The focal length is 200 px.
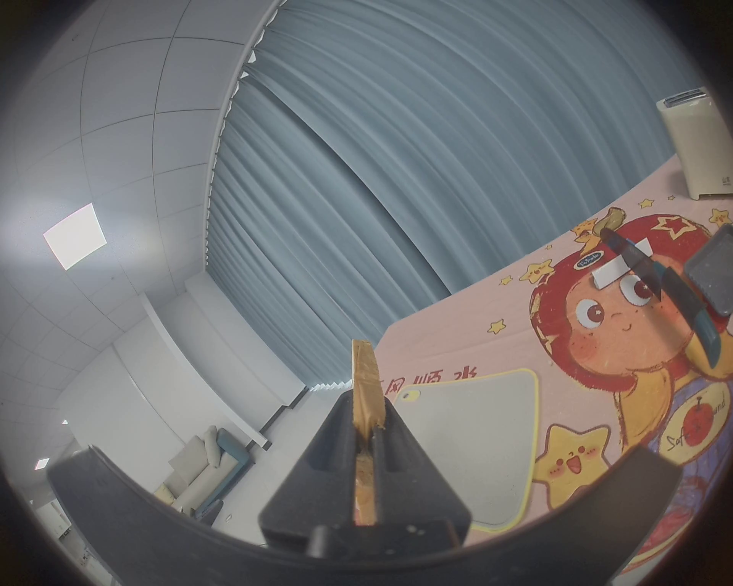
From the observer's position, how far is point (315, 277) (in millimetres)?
1621

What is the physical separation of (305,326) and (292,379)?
166.7 cm

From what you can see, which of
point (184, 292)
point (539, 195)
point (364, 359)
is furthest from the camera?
point (184, 292)

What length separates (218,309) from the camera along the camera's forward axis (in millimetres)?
2902

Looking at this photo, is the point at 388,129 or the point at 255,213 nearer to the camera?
the point at 388,129

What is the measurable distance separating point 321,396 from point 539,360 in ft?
9.765

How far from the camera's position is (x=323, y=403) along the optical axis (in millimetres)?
2427

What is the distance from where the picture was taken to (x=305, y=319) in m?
2.039

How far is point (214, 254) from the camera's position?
8.096 ft

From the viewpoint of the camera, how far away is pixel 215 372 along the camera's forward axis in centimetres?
262.3

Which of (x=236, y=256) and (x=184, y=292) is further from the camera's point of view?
(x=184, y=292)

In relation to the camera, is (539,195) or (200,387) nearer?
(539,195)

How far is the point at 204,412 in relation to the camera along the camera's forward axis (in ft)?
7.295

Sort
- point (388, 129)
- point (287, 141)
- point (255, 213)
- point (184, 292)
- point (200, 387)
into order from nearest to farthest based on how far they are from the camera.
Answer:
1. point (388, 129)
2. point (287, 141)
3. point (255, 213)
4. point (200, 387)
5. point (184, 292)

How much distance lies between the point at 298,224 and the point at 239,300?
2093mm

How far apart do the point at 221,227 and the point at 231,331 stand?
177.0 centimetres

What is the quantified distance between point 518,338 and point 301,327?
2.170 m

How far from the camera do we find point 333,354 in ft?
7.021

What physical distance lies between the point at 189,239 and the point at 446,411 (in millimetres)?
3331

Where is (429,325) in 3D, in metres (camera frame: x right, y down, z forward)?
(0.175, 0.091, 0.534)

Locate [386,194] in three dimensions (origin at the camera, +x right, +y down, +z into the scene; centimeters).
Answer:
(10.6, -51.8, 97.6)

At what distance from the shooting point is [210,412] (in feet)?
7.458

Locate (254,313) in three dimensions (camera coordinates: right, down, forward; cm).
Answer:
(-165.3, 30.4, 268.6)
